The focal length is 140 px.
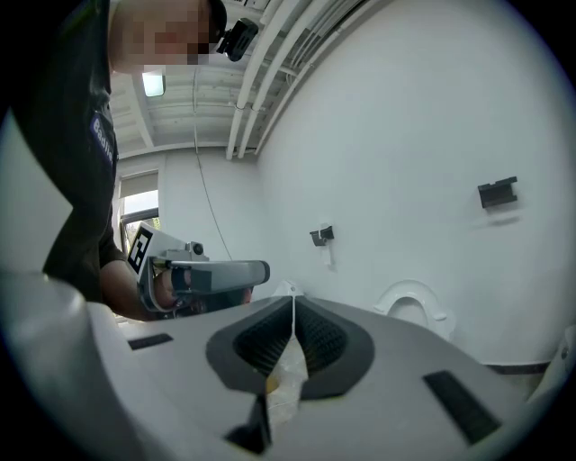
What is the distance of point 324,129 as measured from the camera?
3.011ft

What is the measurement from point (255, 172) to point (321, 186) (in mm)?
1444

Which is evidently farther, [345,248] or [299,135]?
[299,135]

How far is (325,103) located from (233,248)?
186.7 centimetres

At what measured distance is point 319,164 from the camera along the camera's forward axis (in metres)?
1.043

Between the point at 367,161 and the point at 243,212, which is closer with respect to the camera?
the point at 367,161

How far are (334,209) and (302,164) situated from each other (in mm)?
548

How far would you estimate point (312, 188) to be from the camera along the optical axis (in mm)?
1172

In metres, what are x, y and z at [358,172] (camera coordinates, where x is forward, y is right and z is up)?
(0.789, 0.439, 0.365)

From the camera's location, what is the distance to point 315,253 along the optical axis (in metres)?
1.302

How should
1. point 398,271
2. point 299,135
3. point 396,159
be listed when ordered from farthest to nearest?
point 299,135 → point 398,271 → point 396,159

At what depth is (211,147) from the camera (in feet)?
6.030

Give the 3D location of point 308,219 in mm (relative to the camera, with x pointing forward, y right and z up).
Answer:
(1305, 170, 93)

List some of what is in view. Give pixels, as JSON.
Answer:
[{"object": "seat", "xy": [412, 303]}]

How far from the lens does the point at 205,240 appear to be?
1.600 m

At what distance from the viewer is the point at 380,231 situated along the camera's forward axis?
74.5 cm

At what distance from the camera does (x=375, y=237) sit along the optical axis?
0.775 m

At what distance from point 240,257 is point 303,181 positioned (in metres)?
1.273
